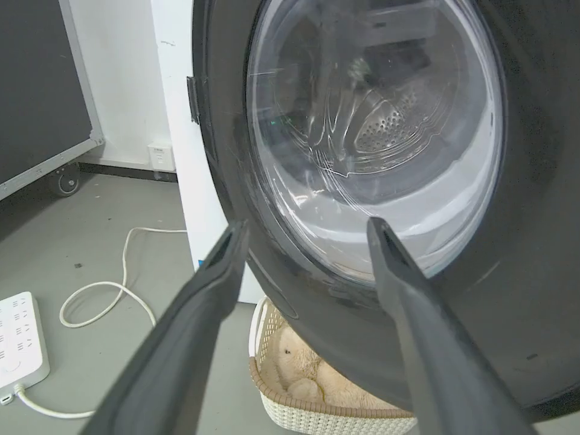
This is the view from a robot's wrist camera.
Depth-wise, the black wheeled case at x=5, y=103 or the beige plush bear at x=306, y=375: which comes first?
the beige plush bear
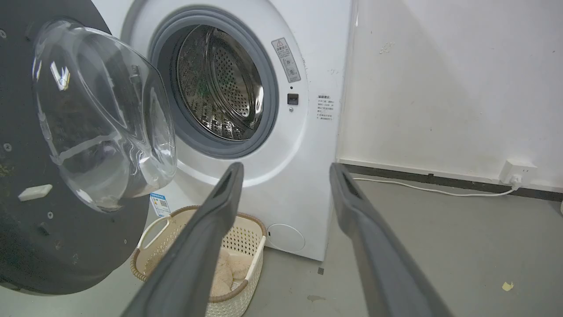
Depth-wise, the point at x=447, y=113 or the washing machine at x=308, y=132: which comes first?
the washing machine at x=308, y=132
